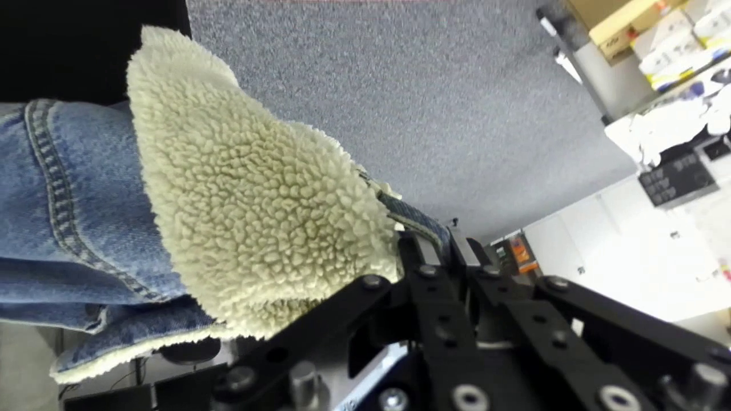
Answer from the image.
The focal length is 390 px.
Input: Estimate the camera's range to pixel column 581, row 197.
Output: 600 centimetres
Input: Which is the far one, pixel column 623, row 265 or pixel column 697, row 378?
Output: pixel column 623, row 265
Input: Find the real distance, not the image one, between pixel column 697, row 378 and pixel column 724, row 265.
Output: 266 centimetres
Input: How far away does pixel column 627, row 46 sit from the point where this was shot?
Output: 165 centimetres
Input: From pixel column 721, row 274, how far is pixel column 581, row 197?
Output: 428 centimetres
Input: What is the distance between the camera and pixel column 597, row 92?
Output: 187 centimetres
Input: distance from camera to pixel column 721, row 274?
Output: 202 centimetres
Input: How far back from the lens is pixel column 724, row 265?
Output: 201 centimetres
